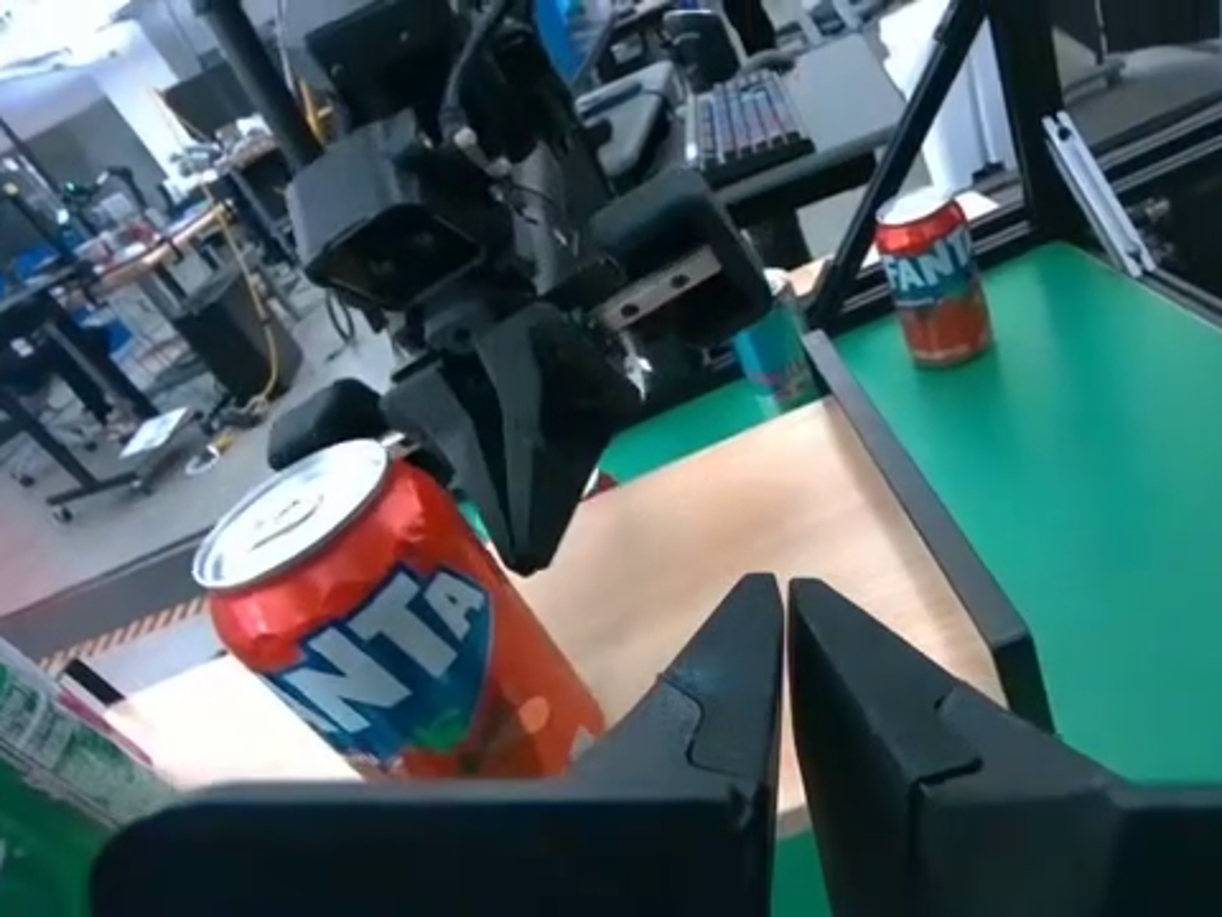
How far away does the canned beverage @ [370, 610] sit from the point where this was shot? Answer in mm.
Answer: Estimated at 179 mm.
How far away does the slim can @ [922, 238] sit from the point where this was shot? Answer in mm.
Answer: Estimated at 578 mm.
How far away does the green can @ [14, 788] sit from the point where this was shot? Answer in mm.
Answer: Estimated at 222 mm.
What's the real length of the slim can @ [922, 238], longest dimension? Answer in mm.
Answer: Around 130 mm long.
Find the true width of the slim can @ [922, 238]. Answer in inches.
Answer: Something like 2.4 in.
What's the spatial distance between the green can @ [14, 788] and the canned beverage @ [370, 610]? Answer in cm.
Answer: Just about 13.5 cm.
